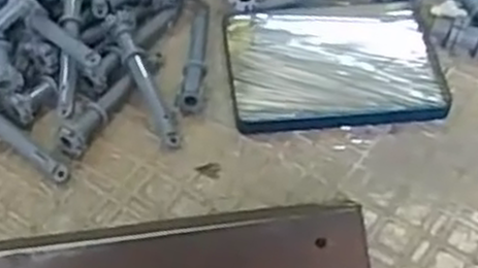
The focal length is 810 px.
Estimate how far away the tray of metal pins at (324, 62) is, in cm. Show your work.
Endpoints: (229, 75), (438, 60)
Real size: about 13.3 cm
Size in pixels = sqrt((438 - 229)^2 + (75 - 60)^2) = 210 px
Distance from the camera = focal length * real size / size in pixels = 810 * 13.3 / 210 = 51.3 cm
